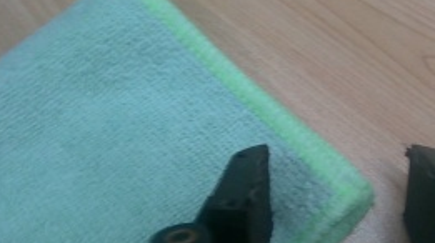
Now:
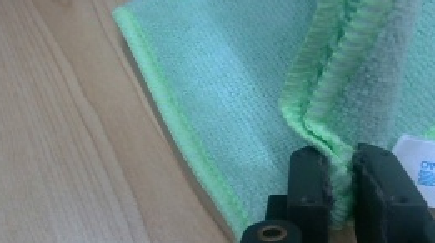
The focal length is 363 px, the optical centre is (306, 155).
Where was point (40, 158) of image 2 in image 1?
out of view
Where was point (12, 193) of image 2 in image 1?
out of view
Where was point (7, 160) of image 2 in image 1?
out of view
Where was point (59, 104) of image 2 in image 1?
out of view
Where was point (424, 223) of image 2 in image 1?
on the gripper
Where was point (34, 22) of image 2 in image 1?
out of view
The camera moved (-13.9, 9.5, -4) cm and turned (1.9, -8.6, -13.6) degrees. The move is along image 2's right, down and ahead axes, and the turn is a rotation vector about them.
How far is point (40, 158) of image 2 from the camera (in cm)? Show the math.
Same point in image 1: out of view, so can't triangulate
Depth by eye: about 13.9 cm
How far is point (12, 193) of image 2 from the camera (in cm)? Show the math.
Same point in image 1: out of view, so can't triangulate
Depth by eye: about 13.3 cm
